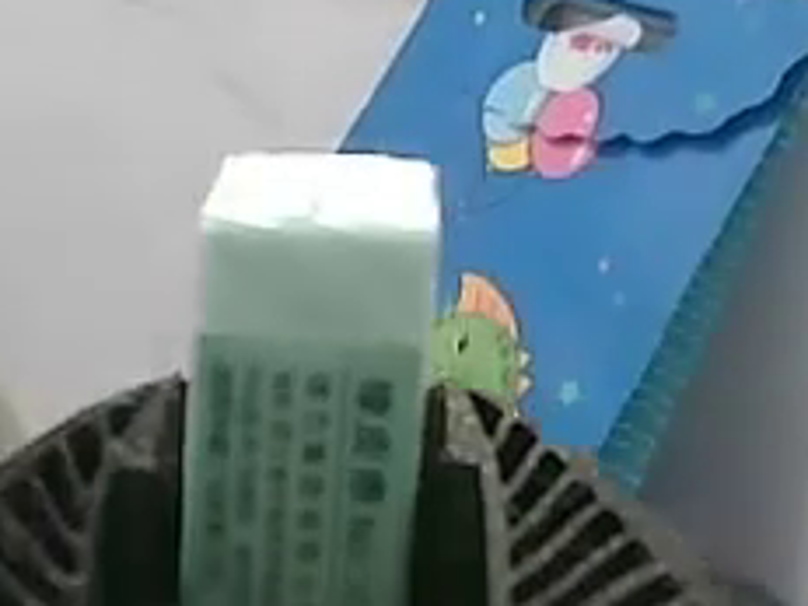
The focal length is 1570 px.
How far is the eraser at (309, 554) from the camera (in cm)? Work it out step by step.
Physical size ≈ 1.6 cm
Endpoints: (185, 544), (411, 563)
Apparent size = √((411 − 185)² + (563 − 544)²) = 227 px
Depth = focal length × physical size / apparent size = 1570 × 1.6 / 227 = 11.1 cm
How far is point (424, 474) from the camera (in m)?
0.12
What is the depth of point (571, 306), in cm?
52.6
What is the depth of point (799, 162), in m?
0.55
